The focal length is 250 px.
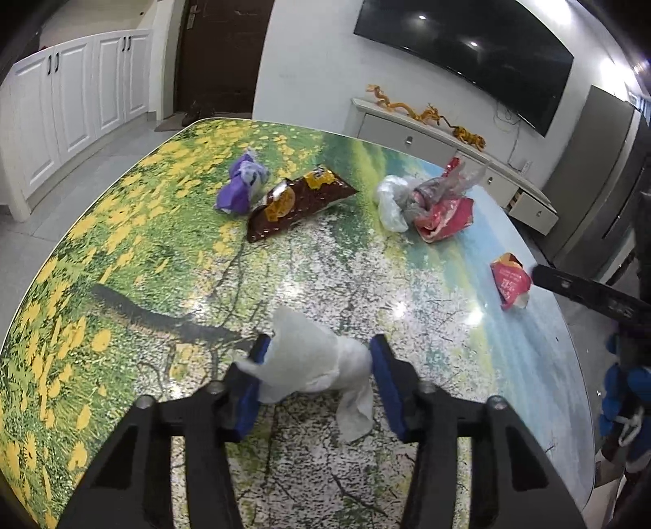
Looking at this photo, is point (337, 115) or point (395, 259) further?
point (337, 115)

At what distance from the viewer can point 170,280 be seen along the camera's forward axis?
14.0 centimetres

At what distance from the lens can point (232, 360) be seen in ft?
0.392

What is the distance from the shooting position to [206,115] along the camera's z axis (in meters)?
1.469

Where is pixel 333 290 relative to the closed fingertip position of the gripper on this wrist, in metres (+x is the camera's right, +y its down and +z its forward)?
(0.008, -0.024, 0.034)

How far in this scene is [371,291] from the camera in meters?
0.172

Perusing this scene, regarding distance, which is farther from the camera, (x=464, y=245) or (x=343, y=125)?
(x=343, y=125)

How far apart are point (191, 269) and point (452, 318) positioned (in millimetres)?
192

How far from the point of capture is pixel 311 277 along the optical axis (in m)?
0.168

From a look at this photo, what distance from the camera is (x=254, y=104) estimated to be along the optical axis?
1.292 meters

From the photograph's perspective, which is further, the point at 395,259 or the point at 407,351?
the point at 395,259

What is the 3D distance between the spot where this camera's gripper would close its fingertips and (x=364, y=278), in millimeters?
65

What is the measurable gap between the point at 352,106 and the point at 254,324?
1.412m

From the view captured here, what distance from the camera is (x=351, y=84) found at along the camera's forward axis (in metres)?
1.169

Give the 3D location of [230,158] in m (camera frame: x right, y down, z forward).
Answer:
(-0.109, -0.138, 0.260)

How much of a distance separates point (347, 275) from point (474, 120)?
1785 mm

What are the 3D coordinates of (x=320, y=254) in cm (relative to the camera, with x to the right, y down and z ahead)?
(-0.1, -1.5, 18.5)

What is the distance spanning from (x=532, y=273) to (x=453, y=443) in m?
0.187

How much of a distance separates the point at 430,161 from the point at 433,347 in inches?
55.19

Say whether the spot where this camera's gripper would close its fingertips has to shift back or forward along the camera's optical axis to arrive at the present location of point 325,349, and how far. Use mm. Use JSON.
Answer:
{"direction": "back", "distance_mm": 33}

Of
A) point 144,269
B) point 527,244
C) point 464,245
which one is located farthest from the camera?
point 527,244

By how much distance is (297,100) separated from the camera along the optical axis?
4.164ft

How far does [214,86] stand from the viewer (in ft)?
5.178

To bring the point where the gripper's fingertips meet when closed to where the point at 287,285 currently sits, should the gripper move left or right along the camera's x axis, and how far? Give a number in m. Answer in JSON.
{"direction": "left", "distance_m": 0.022}

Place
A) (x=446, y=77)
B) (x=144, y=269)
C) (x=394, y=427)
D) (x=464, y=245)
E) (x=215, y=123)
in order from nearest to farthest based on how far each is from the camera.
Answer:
(x=394, y=427) → (x=144, y=269) → (x=464, y=245) → (x=215, y=123) → (x=446, y=77)

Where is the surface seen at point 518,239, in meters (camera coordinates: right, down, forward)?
(0.323, -0.057, 0.314)

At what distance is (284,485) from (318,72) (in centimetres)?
165.6
